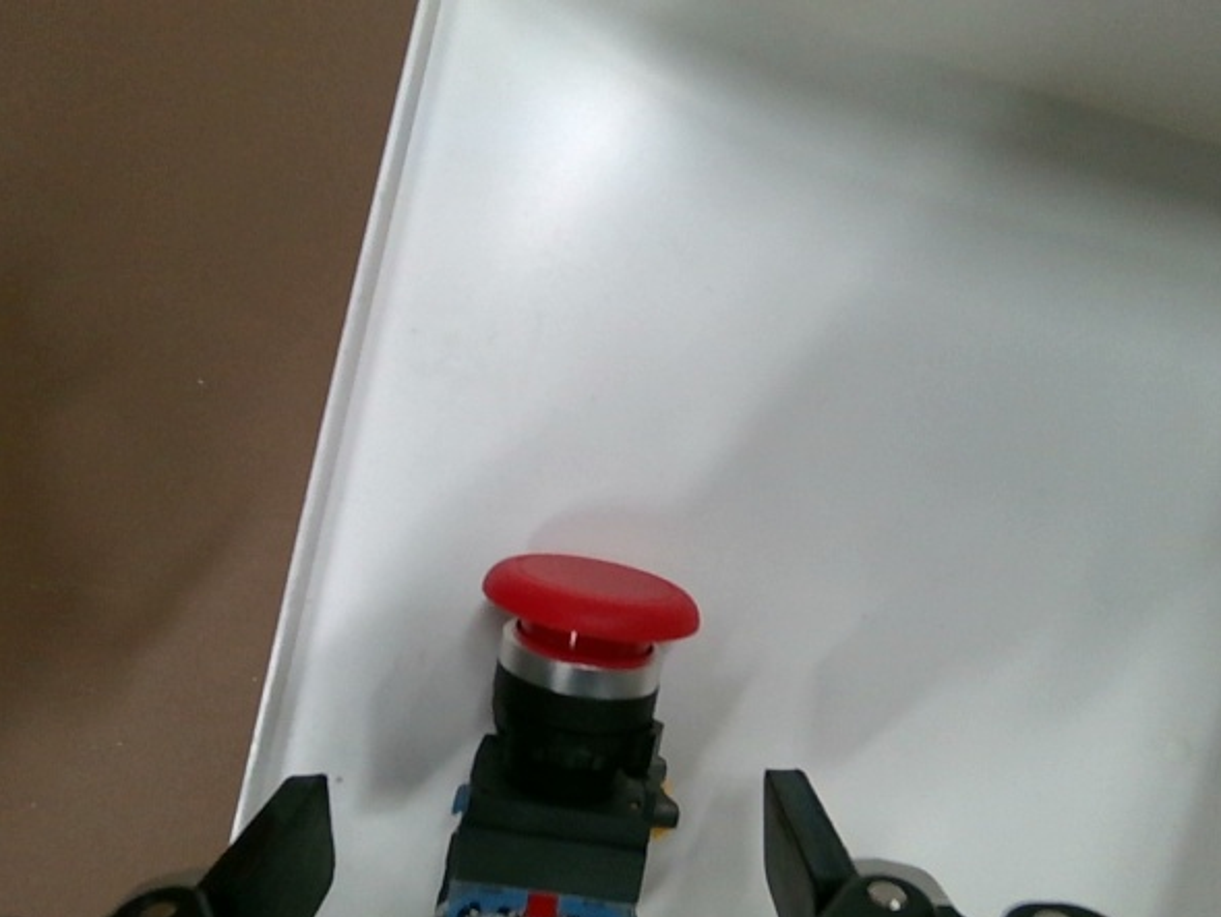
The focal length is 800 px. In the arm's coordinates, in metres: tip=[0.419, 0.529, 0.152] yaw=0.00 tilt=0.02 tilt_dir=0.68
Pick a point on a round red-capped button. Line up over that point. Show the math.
Round red-capped button: at (586, 609)
Going straight down, the gripper lands at: (546, 791)
Error right in the picture: about 0.009 m
Error up in the picture: about 0.045 m
Picture right, in the arm's axes = (cos(yaw), sin(yaw)) = (cos(0.00), sin(0.00)) = (1.000, 0.000)
Picture up, in the arm's axes = (-sin(yaw), cos(yaw)) = (0.000, 1.000)
Move = error right * picture right + error up * picture up = 0.009 * (1.000, 0.000) + 0.045 * (0.000, 1.000) = (0.009, 0.045) m
New position = tip + move = (0.419, 0.529) + (0.009, 0.045) = (0.428, 0.574) m
Length of the move = sqrt(0.009^2 + 0.045^2) = 0.046 m
Lined up before the move (within 0.02 m)? 0.046 >= 0.02, so no
